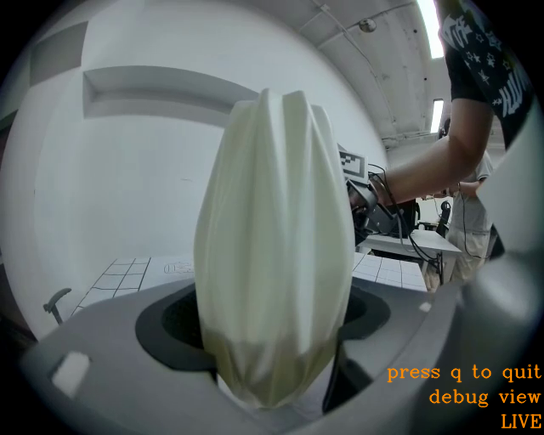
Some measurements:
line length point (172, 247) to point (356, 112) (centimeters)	249
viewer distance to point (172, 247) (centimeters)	45
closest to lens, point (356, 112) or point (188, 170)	point (188, 170)
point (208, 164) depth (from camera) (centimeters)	53
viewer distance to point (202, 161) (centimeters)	51
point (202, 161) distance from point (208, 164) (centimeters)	3
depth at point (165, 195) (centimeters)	43
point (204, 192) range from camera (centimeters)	53
